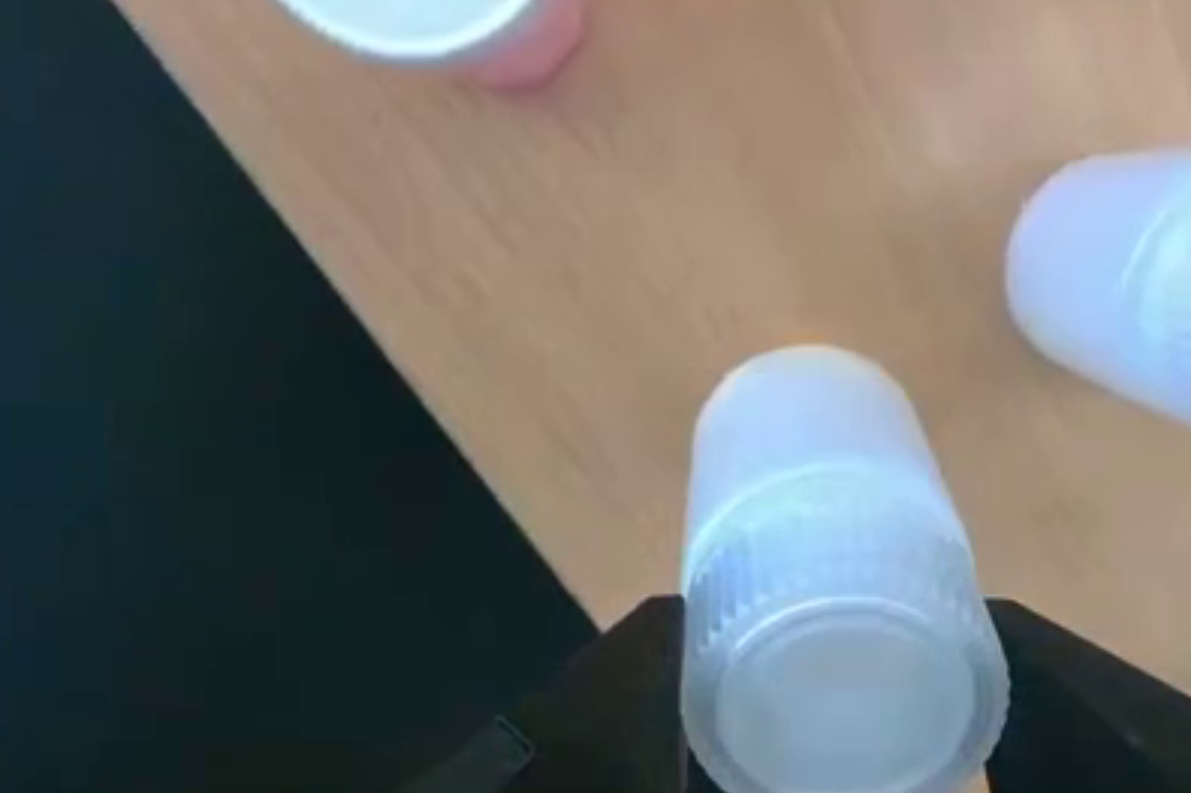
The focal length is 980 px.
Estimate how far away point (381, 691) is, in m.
0.180
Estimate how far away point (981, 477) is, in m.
0.168
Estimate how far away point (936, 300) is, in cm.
15.8
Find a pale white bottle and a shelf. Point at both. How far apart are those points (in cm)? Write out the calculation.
Pale white bottle: at (827, 598), depth: about 8.8 cm
Shelf: at (978, 101), depth: about 14.9 cm
Difference across the image: about 7.4 cm
Depth difference = 14.9 - 8.8 = 6.1 cm
Total distance = sqrt(difference across the image^2 + depth difference^2) = sqrt(7.4^2 + 6.1^2) = 9.6 cm
